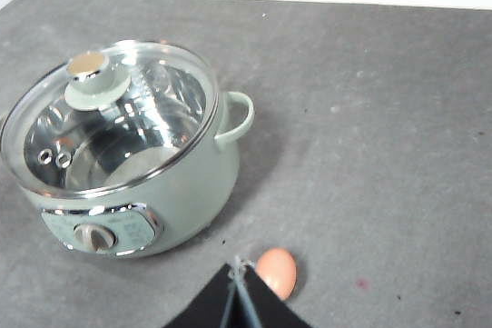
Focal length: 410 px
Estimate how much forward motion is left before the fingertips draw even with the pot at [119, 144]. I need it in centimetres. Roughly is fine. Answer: approx. 41 centimetres
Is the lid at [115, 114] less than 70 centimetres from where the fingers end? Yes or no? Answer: yes
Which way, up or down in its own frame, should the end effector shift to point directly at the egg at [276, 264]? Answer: down
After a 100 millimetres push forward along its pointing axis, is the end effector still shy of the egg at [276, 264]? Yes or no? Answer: yes
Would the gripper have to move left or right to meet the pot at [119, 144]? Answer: left
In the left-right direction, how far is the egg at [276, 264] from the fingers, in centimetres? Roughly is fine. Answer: 4 centimetres right
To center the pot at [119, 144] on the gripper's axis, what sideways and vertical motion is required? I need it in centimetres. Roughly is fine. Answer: 16 centimetres left, 6 centimetres down
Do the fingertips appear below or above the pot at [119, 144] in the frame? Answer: below
